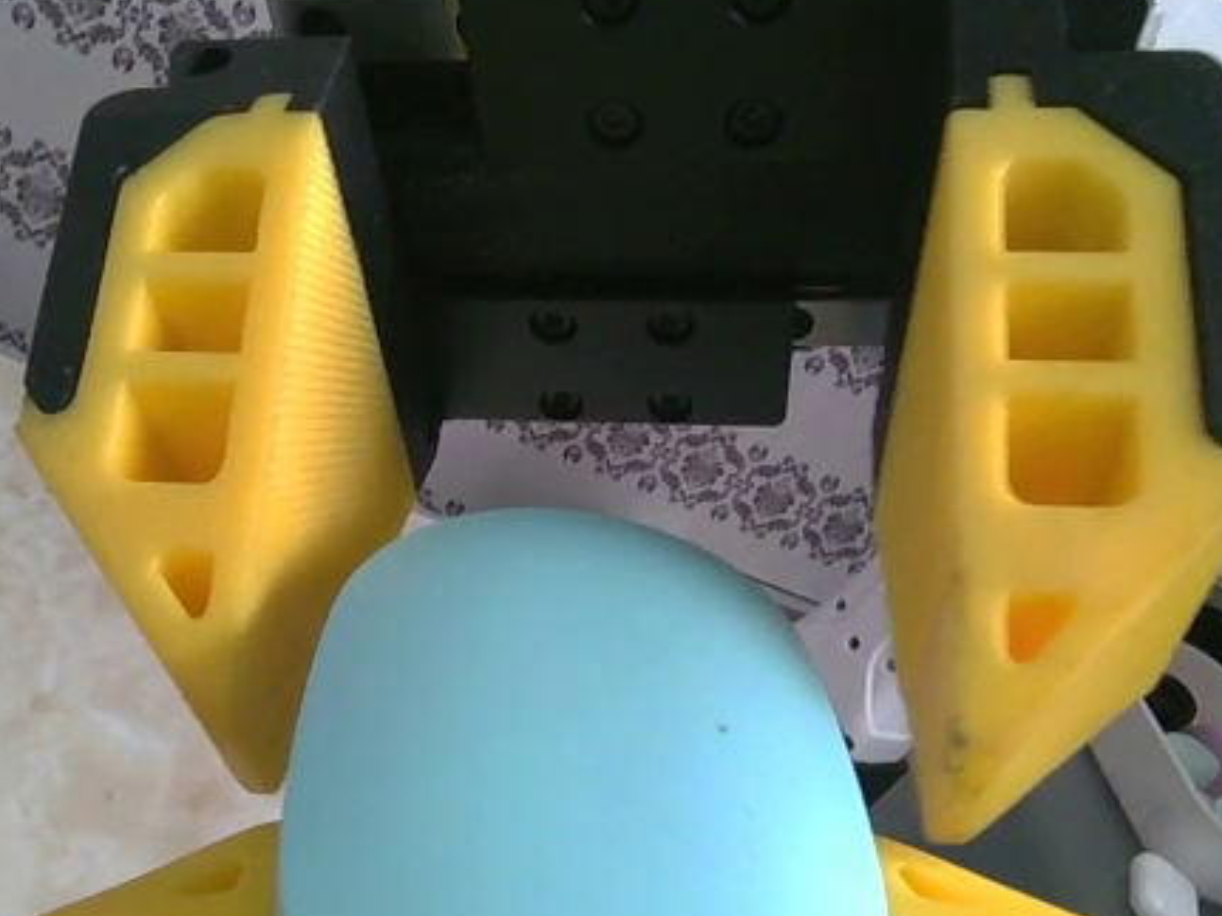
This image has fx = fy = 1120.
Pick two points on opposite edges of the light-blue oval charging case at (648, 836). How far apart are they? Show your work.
True size: about 3.9 cm
Edges: (282, 836), (869, 836)
Apparent size = 869 - 282 = 587 px
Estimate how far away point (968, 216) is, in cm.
9.9
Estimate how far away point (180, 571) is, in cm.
9.9
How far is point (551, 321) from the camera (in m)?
0.156
